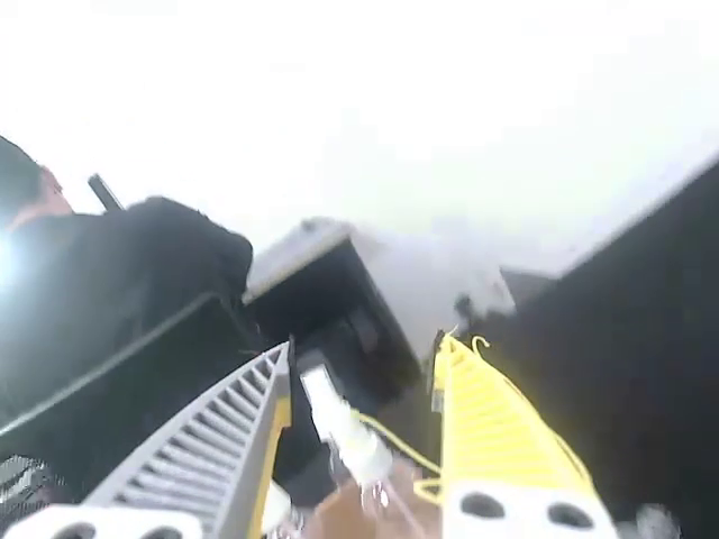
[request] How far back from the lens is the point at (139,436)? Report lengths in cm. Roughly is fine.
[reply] The depth is 65 cm.
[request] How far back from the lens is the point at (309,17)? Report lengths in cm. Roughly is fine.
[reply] The depth is 157 cm.
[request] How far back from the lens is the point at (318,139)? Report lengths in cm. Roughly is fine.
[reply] The depth is 172 cm.
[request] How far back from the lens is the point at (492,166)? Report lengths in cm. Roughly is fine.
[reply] The depth is 135 cm.
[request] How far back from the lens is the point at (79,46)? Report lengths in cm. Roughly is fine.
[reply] The depth is 176 cm.
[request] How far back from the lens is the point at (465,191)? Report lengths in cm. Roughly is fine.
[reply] The depth is 146 cm.
